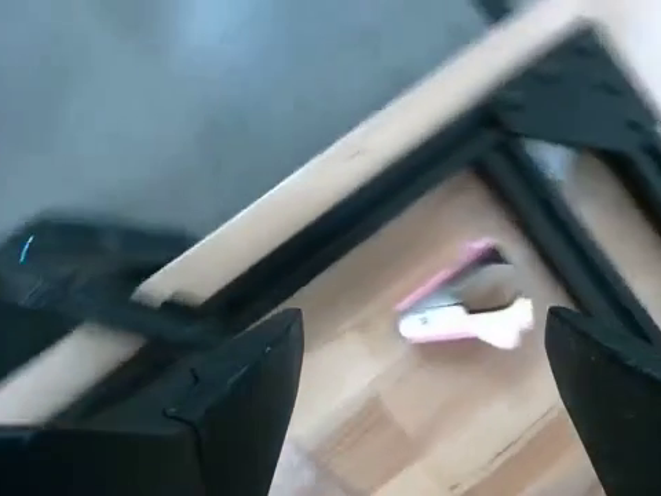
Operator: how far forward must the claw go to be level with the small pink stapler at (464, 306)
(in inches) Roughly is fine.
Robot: 3 in in the pointing direction.
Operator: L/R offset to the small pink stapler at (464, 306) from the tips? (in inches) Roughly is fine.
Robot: Best guess: 1 in to the right.
